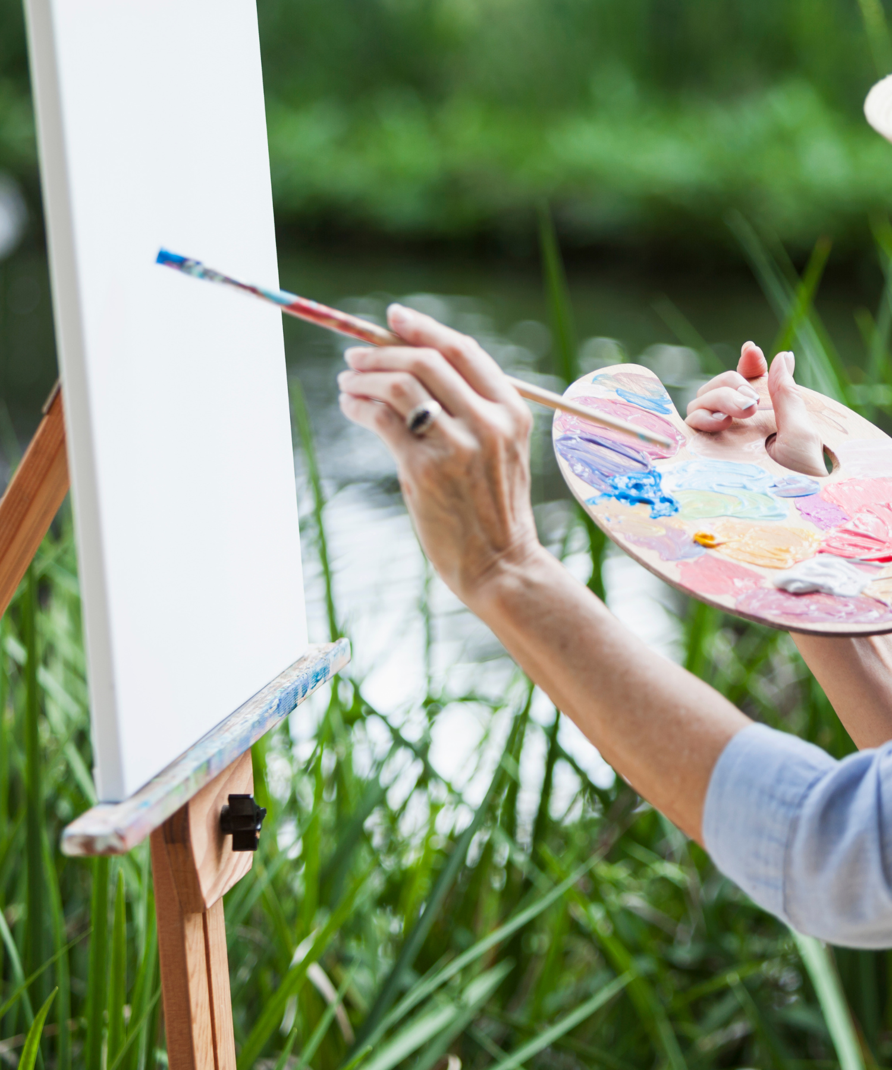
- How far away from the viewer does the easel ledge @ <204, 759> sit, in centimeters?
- 73.4 cm
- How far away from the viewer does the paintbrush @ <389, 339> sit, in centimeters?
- 69.4 cm
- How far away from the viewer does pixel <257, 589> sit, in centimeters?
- 83.3 cm
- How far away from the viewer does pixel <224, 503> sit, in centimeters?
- 78.9 cm
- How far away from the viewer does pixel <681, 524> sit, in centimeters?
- 77.1 cm
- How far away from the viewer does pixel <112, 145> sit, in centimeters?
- 69.0 cm
